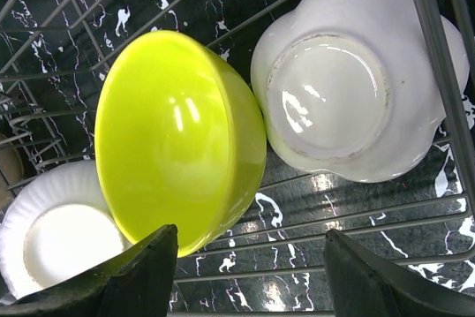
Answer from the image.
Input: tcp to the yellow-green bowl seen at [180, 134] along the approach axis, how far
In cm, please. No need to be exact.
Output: 8
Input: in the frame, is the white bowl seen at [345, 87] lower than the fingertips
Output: no
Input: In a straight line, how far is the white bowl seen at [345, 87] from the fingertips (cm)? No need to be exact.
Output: 7
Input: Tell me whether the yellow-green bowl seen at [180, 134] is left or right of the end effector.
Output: left
